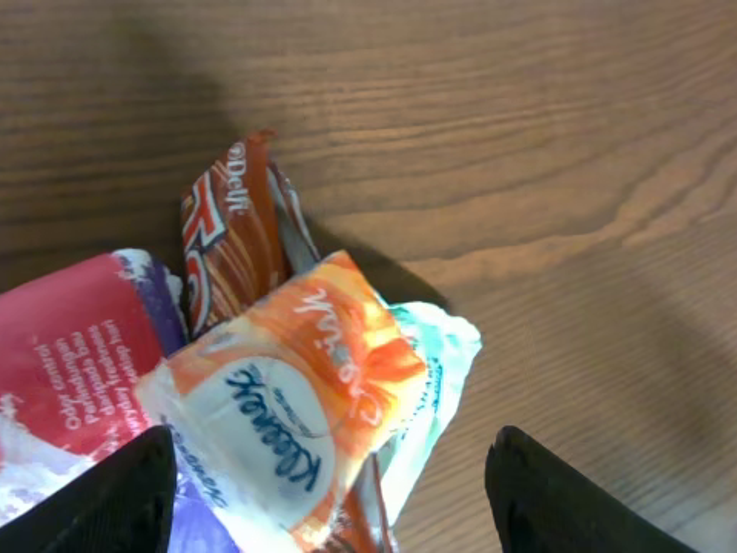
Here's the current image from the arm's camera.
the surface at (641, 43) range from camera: 33.0cm.
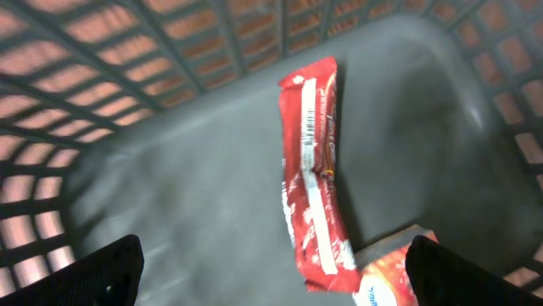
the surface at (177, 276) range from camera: 22.4cm.
